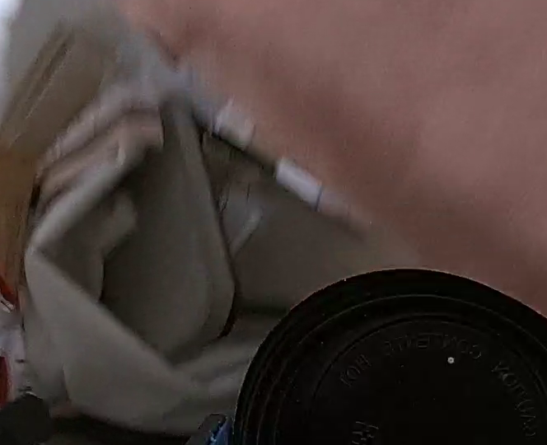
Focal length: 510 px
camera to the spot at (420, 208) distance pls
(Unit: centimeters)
That's 21 cm.

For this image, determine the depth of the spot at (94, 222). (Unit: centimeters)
Roughly 70 cm.

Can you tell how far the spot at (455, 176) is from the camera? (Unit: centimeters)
Estimated at 20 cm.

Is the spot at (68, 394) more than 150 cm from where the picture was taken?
no

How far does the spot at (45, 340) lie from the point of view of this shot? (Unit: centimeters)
About 64 cm.

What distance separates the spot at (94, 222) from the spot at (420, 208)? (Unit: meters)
0.59 m

